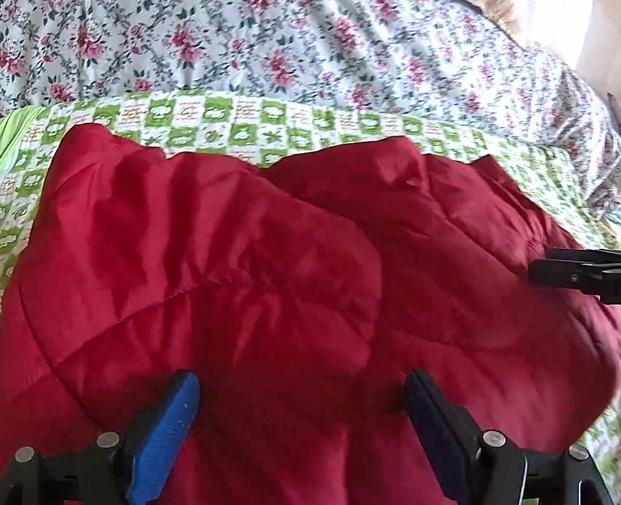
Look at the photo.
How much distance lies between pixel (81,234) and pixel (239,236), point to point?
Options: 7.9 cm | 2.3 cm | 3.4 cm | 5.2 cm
7.9 cm
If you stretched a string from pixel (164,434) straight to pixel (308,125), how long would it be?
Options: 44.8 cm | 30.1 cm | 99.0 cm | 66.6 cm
44.8 cm
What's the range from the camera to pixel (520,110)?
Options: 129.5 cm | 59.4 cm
59.4 cm
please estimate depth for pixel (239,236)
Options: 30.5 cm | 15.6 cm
15.6 cm
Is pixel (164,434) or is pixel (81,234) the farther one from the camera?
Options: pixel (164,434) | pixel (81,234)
pixel (81,234)
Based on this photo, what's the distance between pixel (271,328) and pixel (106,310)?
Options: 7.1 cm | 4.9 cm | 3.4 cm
7.1 cm
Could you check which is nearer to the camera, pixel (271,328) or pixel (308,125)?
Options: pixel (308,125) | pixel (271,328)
pixel (271,328)
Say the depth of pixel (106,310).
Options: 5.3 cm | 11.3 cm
11.3 cm
